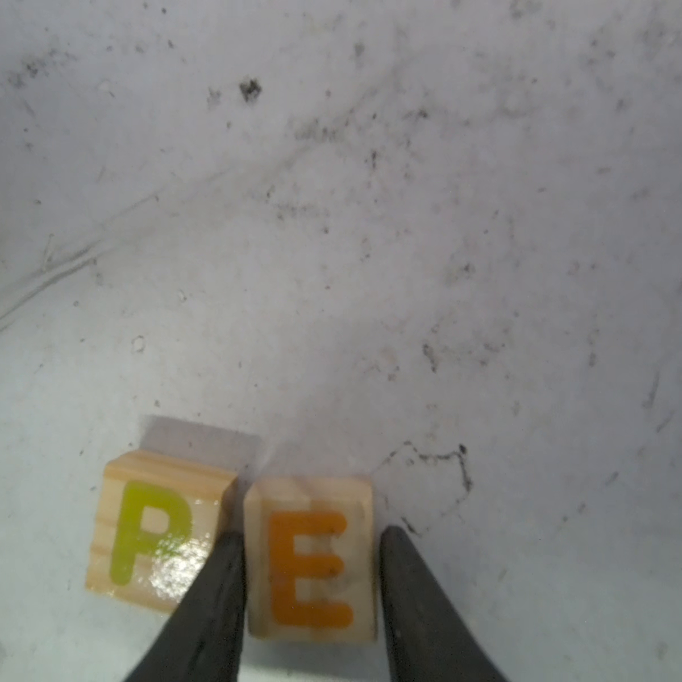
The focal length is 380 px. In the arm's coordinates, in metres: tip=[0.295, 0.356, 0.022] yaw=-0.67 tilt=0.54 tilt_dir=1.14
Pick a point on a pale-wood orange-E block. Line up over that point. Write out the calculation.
Pale-wood orange-E block: pixel (311, 568)
Spot straight below the gripper: (311, 552)
Gap right in the image ≈ 0.002 m
Gap up in the image ≈ 0.001 m
Image right, in the arm's axes = (cos(yaw), sin(yaw)) = (cos(-0.67), sin(-0.67)) = (0.784, -0.621)
Image up, in the arm's axes = (-sin(yaw), cos(yaw)) = (0.621, 0.784)
Move = gap right * image right + gap up * image up = 0.002 * (0.784, -0.621) + 0.001 * (0.621, 0.784) = (0.002, 0.000) m
Target = tip + move = (0.295, 0.356) + (0.002, 0.000) = (0.297, 0.356) m
Distance to move = sqrt(0.002^2 + 0.000^2) = 0.002 m
Lined up to begin with (within 0.02 m)? 0.002 < 0.02, so yes
